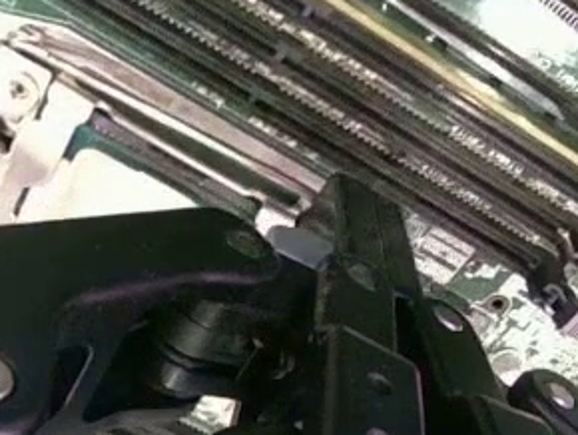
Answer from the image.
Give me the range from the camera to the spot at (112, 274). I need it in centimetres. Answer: ~9.2 cm
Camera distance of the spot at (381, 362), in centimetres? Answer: ~9.5 cm
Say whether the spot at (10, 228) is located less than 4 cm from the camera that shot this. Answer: No
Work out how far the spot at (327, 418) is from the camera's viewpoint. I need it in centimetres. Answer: ~8.1 cm
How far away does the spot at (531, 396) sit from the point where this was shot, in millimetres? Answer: ~114 mm
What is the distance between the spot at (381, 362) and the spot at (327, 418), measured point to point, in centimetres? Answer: ~1.6 cm
